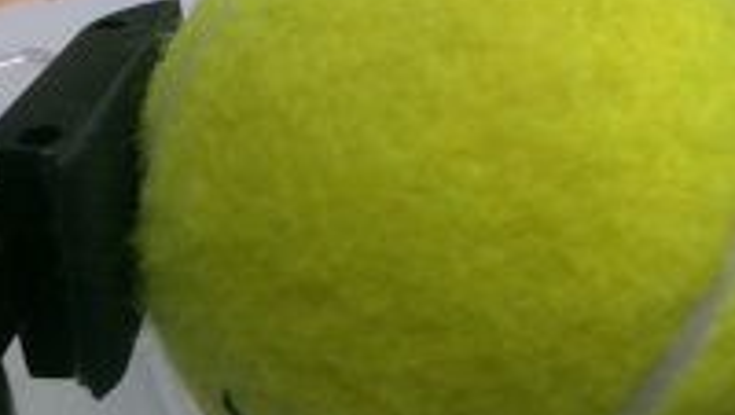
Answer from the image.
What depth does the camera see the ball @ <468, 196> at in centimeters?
4.9 cm

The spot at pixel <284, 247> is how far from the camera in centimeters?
5.3 cm

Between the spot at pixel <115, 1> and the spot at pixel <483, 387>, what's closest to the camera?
the spot at pixel <483, 387>

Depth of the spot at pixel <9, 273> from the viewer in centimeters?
7.9 cm

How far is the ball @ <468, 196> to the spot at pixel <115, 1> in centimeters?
33.6 cm

